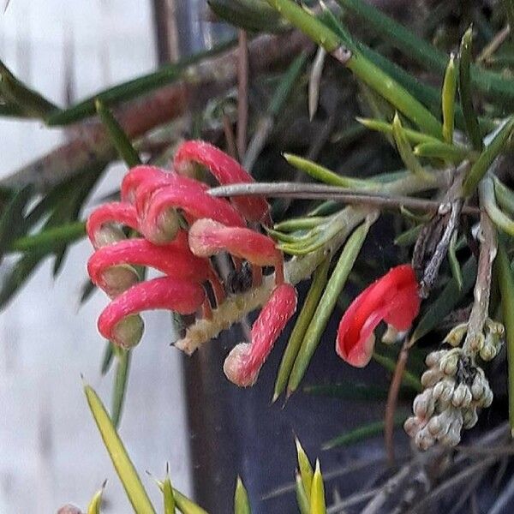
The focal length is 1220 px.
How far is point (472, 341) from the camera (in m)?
0.11
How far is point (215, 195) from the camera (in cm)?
11.2
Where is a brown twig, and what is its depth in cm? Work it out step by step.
Position in the image: (330, 195)
Edges: (209, 190), (479, 211)
Span in pixels = √((479 − 209)² + (211 − 190)²) = 271 px
Actual span ≈ 2.6 cm
Distance from the camera = focal length × actual span / span in pixels = 1220 × 2.6 / 271 = 11.7 cm
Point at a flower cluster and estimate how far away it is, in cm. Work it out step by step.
Position in the image: (186, 253)
Edges: (122, 181), (271, 347)
Span in pixels = √((271 − 122)² + (347 − 181)²) = 223 px
Actual span ≈ 2.1 cm
Distance from the camera = focal length × actual span / span in pixels = 1220 × 2.1 / 223 = 11.5 cm
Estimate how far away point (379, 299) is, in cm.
11.5
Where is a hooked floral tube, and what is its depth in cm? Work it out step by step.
Position in the image: (147, 301)
Edges: (98, 329), (199, 284)
Span in pixels = √((199 − 98)² + (329 − 284)²) = 111 px
Actual span ≈ 1.0 cm
Distance from the camera = focal length × actual span / span in pixels = 1220 × 1.0 / 111 = 11.0 cm
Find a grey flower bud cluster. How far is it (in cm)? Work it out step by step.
Position in the image: (448, 397)
Edges: (426, 449), (465, 331)
Span in pixels = √((465 − 426)² + (449 − 331)²) = 124 px
Actual span ≈ 1.1 cm
Distance from the camera = focal length × actual span / span in pixels = 1220 × 1.1 / 124 = 10.8 cm
